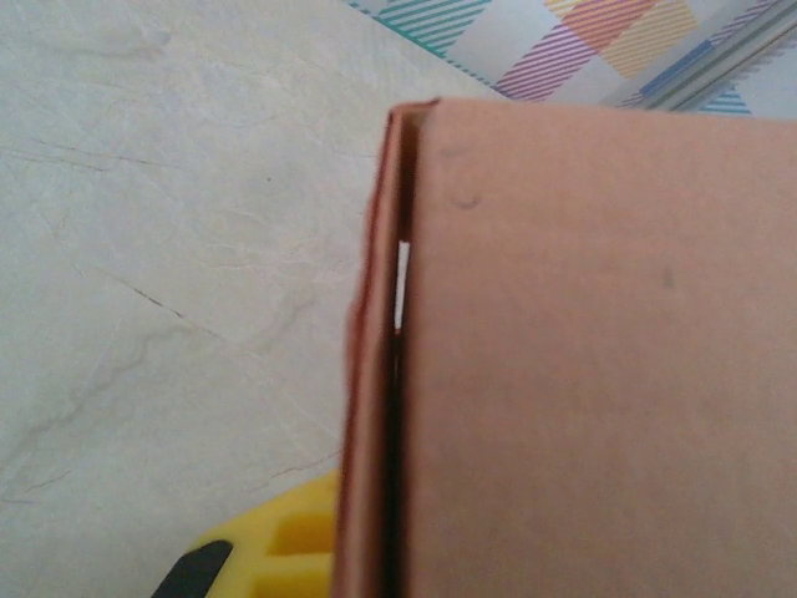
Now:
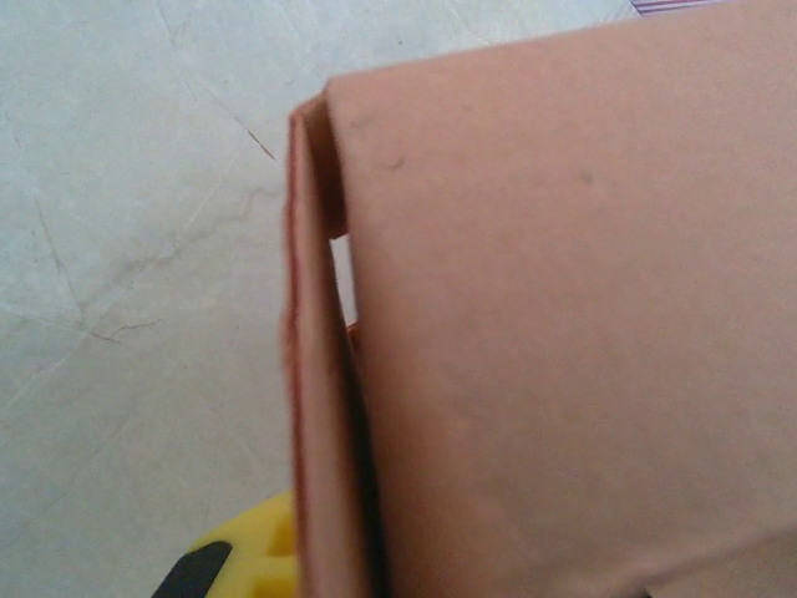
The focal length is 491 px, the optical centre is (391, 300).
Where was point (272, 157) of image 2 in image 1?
[160, 305]
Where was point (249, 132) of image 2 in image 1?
[135, 290]
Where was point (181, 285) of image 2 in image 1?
[86, 436]
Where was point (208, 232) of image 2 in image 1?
[107, 383]
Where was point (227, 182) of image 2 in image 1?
[120, 336]
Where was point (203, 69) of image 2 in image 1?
[86, 249]
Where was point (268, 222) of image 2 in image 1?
[164, 361]
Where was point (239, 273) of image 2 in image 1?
[142, 411]
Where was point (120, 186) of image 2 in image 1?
[18, 364]
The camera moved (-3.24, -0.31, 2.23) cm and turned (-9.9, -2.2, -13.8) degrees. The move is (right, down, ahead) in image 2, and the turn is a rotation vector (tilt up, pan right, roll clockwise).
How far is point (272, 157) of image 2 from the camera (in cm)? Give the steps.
In image 1: (160, 305)
Lens distortion: small
Without the rotation = (160, 305) rotated by (9.9, 2.2, 13.8) degrees = (193, 167)
Disparity in x = 193 - 272 = -79 px
Pixels from centre = 193 - 391 = -198 px
Depth = (focal length * move right - pixels from centre * move ahead) / disparity = (491 * (-3.24) - (-198) * 2.23) / (-79) = (-1590.84 - (-441.54)) / (-79) = -1149.3 / (-79) = 14.5 cm
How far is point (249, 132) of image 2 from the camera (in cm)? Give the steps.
In image 1: (135, 290)
Lens distortion: small
Without the rotation = (135, 290) rotated by (9.9, 2.2, 13.8) degrees = (171, 146)
Disparity in x = 171 - 249 = -78 px
Pixels from centre = 171 - 391 = -220 px
Depth = (focal length * move right - pixels from centre * move ahead) / disparity = (491 * (-3.24) - (-220) * 2.23) / (-78) = (-1590.84 - (-490.6)) / (-78) = -1100.24 / (-78) = 14.1 cm
